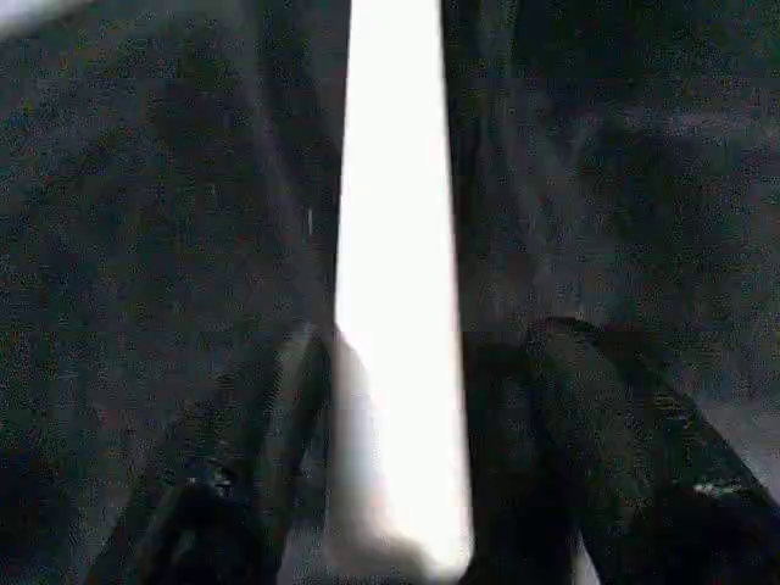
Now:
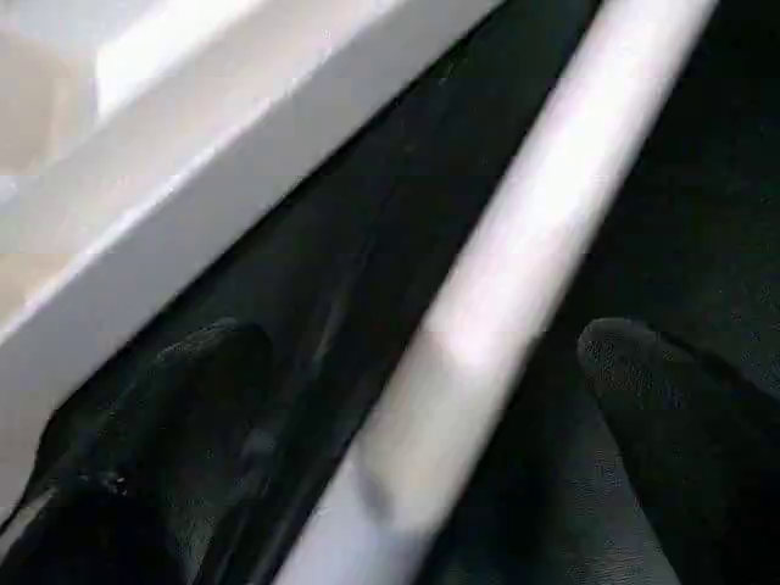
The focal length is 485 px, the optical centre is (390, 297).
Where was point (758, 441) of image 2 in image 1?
on the gripper
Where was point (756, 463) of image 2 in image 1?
on the gripper
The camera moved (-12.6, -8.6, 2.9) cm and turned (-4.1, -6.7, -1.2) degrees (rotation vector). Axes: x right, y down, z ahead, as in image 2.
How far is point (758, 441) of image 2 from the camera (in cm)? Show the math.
Same point in image 1: it moves with the camera, so can't triangulate
Depth ~ 6.0 cm
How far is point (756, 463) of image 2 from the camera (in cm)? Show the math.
Same point in image 1: it moves with the camera, so can't triangulate
Depth ~ 6.0 cm
